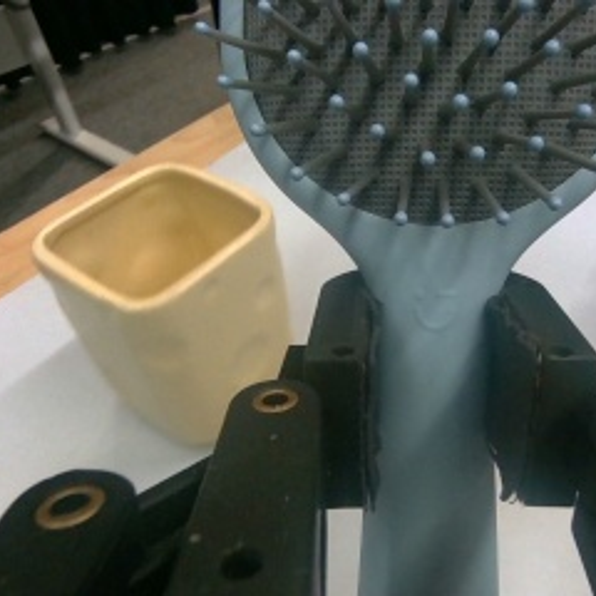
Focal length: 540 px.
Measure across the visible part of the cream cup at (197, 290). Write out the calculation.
Actual size ≈ 10.2 cm
Opposite edges: (93, 356), (274, 243)
Size in pixels = sqrt((274 - 93)^2 + (356 - 243)^2) = 213 px
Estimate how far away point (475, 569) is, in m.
0.099
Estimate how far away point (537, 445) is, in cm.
7.7
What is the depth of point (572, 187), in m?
0.086
